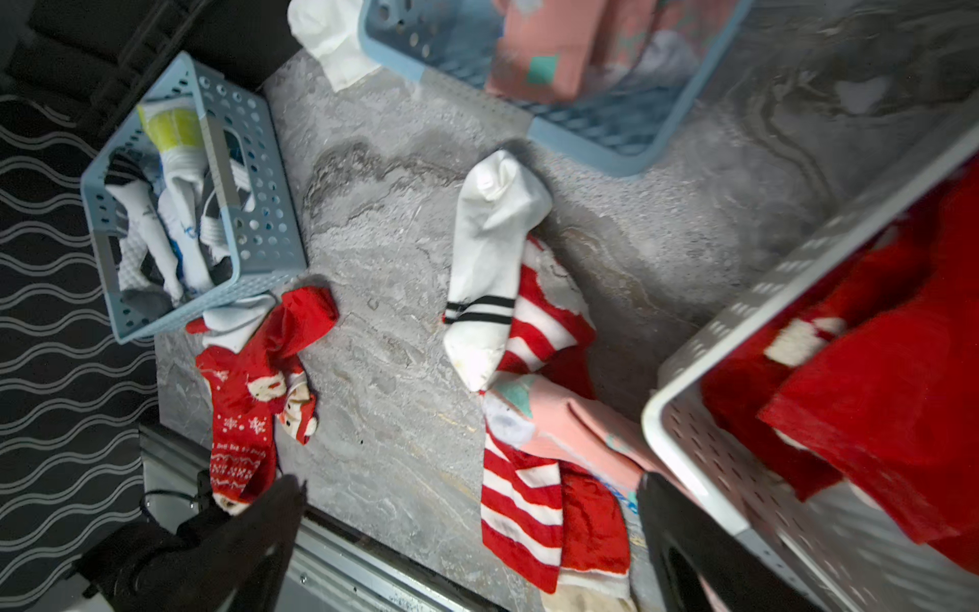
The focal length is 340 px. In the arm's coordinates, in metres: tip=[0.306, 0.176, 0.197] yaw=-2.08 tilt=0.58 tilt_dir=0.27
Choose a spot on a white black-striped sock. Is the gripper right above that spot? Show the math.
White black-striped sock: at (493, 233)
Spot straight below the gripper: (556, 384)
Gap right in the picture ≈ -0.056 m
Gap up in the picture ≈ 0.086 m
Picture right, in the arm's axes = (cos(yaw), sin(yaw)) = (cos(-2.08), sin(-2.08)) = (-0.487, -0.873)
Picture up, in the arm's axes = (-sin(yaw), cos(yaw)) = (0.873, -0.487)
Move = gap right × picture right + gap up × picture up = -0.056 × (-0.487, -0.873) + 0.086 × (0.873, -0.487) = (0.102, 0.007) m
Target = tip + move = (0.306, 0.176) + (0.102, 0.007) = (0.408, 0.183) m
Length of the move = √(0.102² + 0.007²) = 0.102 m
Lined up (within 0.02 m)? 0.102 ≥ 0.02, so no
